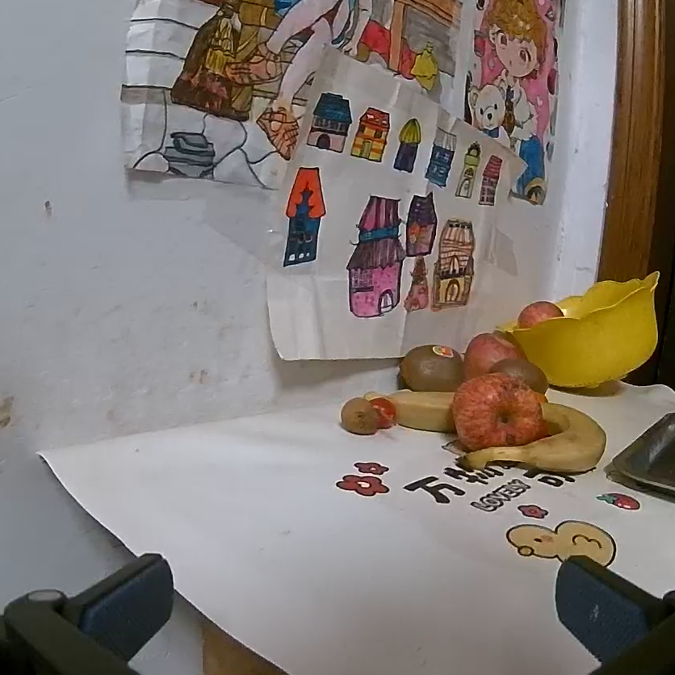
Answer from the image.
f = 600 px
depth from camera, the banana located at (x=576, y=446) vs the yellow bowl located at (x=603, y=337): closer
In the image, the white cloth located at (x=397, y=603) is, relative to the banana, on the left.
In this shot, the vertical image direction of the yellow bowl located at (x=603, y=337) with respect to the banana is up.
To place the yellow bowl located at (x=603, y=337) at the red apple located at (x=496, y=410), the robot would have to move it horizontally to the left in the image.
